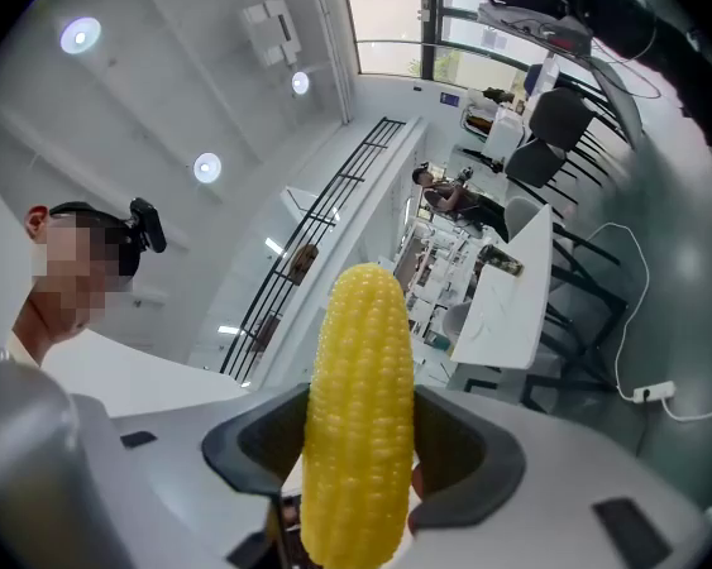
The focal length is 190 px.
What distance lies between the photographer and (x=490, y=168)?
392.7cm

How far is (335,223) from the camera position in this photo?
370.5 cm

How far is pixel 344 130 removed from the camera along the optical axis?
4.756m

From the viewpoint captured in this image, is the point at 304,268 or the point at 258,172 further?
the point at 258,172

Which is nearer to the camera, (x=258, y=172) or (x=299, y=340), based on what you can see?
(x=299, y=340)

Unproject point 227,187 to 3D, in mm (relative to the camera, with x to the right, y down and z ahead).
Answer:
(-3062, -2347, 3862)

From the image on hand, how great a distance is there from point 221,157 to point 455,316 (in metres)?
5.327

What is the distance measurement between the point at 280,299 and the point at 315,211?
1988 millimetres

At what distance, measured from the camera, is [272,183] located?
441.8 cm

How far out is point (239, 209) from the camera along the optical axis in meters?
4.279

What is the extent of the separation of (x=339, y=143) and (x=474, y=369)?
582.2cm

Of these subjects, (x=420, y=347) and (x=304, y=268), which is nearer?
(x=420, y=347)

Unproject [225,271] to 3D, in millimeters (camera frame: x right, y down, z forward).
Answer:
(-3374, -381, 4443)

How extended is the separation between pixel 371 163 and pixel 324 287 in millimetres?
3120

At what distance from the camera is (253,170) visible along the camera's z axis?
4278mm

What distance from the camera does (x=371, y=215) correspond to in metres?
3.432

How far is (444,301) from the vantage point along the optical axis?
3217 millimetres
